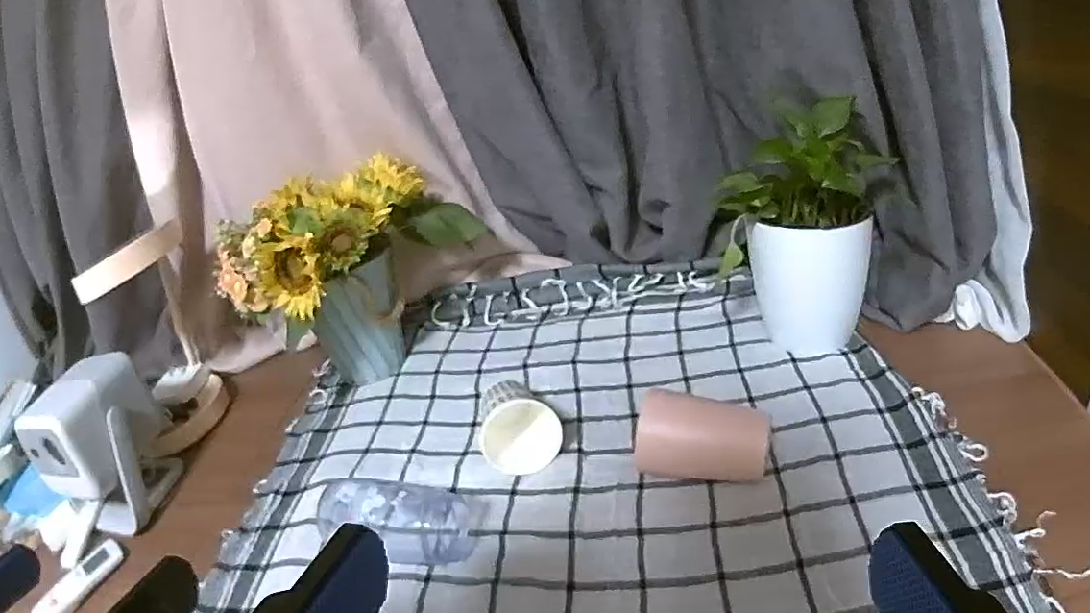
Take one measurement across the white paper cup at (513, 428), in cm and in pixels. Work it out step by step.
Real size ≈ 7.4 cm
Opposite edges: (480, 428), (562, 428)
Apparent size = 562 - 480 = 82 px
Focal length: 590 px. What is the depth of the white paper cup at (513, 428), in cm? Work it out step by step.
Depth = focal length × real size / apparent size = 590 × 7.4 / 82 = 53.2 cm
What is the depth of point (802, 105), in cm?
62.1
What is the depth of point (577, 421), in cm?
60.1
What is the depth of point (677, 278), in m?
0.791
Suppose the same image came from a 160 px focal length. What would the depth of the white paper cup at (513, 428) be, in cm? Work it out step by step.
Depth = focal length × real size / apparent size = 160 × 7.4 / 82 = 14.4 cm
